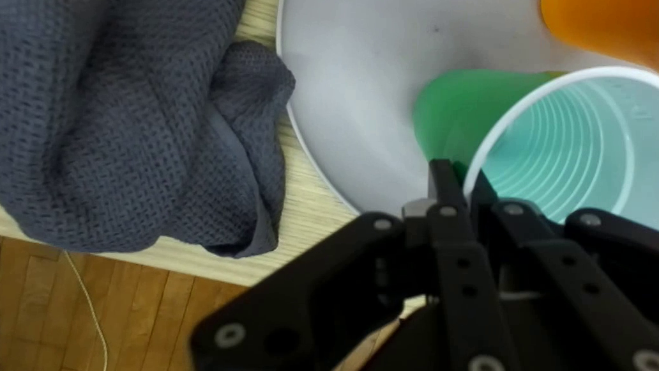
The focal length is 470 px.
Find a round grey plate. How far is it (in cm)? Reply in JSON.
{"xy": [353, 44], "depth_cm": 26.6}
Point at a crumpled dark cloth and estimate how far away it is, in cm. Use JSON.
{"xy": [129, 120], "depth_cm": 22.4}
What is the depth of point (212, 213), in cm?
26.0
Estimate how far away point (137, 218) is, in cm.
23.8
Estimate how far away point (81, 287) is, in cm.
131.5
